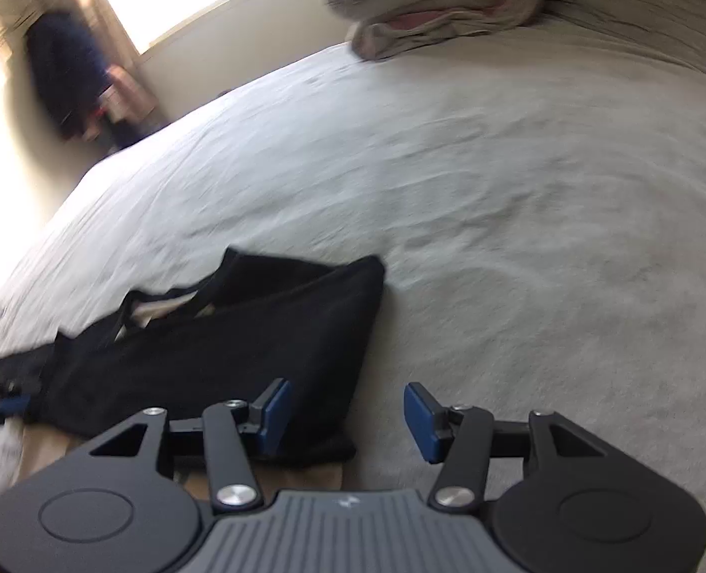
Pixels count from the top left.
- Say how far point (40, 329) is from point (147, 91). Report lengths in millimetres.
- 2372 millimetres
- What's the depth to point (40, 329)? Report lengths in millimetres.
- 462 millimetres
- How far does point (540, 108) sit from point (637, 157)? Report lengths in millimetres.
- 136 millimetres
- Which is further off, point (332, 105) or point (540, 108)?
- Point (332, 105)
